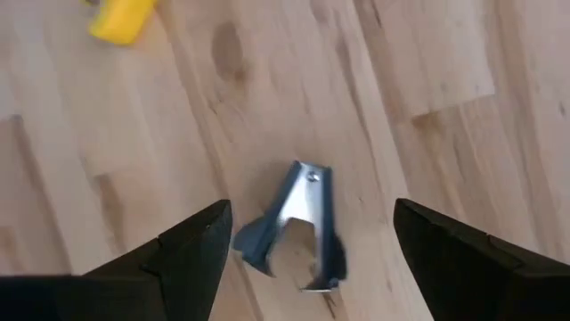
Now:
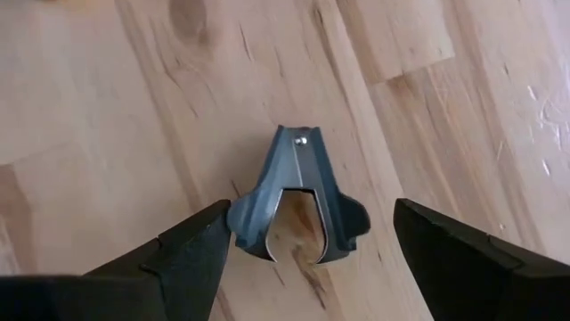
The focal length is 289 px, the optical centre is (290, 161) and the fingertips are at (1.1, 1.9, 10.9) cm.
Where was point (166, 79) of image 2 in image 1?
[210, 112]
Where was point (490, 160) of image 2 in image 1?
[524, 209]
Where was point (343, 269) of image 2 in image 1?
[354, 291]
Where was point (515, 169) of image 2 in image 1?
[555, 219]
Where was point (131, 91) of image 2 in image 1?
[183, 121]
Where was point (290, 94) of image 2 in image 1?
[314, 128]
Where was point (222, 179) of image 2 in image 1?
[252, 200]
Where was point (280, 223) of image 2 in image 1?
[298, 243]
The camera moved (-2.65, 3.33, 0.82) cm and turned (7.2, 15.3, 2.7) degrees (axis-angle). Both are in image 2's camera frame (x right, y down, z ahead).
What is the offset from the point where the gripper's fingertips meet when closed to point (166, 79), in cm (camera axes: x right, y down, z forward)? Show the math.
In image 1: (210, 112)
Lens distortion: small
Without the rotation = (210, 112) rotated by (-7.2, -15.3, -2.7) degrees = (118, 151)
Parallax in y = 151 − 79 = 72 px
Pixels from centre = 151 − 161 = -10 px
Depth = (focal length × move down − pixels from centre × move ahead) / parallax = (289 × 3.33 − (-10) × 0.82) / 72 = (962.37 − (-8.2)) / 72 = 970.57 / 72 = 13.5 cm
Right of the camera = (x − centre x) × depth / focal length = (166 − 290) × 13.5 / 289 = -5.8 cm
Down from the camera = (y − centre y) × depth / focal length = (79 − 161) × 13.5 / 289 = -3.8 cm
From the fingertips = (right, down, depth) − fingertips = (-5.8, -3.8, 13.5) − (1.1, 1.9, 10.9) = (-6.9, -5.7, 2.6) cm
Between the fingers? no
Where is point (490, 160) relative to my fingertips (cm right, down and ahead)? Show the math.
In image 1: (524, 209)
Lens distortion: small
Without the rotation = (524, 209) rotated by (-7.2, -15.3, -2.7) degrees = (423, 229)
Parallax in y = 229 − 160 = 69 px
Pixels from centre = 229 − 161 = 68 px
Depth = (focal length × move down − pixels from centre × move ahead) / parallax = (289 × 3.33 − 68 × 0.82) / 69 = (962.37 − 55.76) / 69 = 906.61 / 69 = 13.1 cm
Right of the camera = (x − centre x) × depth / focal length = (490 − 290) × 13.1 / 289 = 9.1 cm
Down from the camera = (y − centre y) × depth / focal length = (160 − 161) × 13.1 / 289 = 0.0 cm
From the fingertips = (right, down, depth) − fingertips = (9.1, 0.0, 13.1) − (1.1, 1.9, 10.9) = (8.0, -1.9, 2.2) cm
Between the fingers? no
